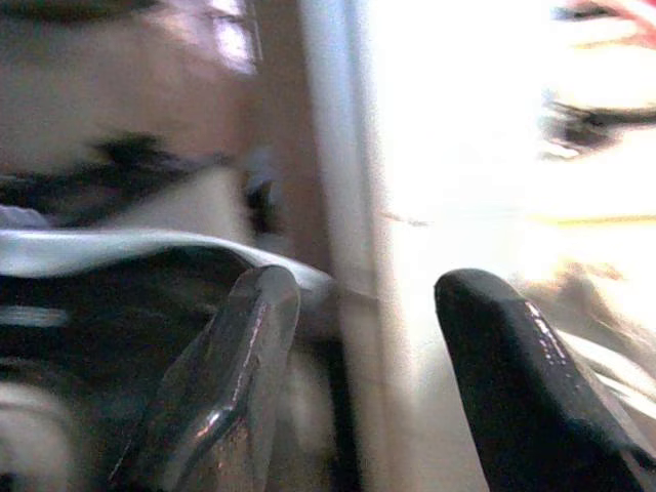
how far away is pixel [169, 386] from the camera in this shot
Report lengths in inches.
Approximately 2.5 inches.
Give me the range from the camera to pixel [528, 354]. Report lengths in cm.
Approximately 6.6 centimeters.
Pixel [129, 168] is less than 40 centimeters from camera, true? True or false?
False.
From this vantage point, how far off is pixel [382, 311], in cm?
Approximately 39.3 centimeters.
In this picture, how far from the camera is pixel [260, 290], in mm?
Approximately 82 millimeters.
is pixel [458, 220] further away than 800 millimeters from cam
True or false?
False.
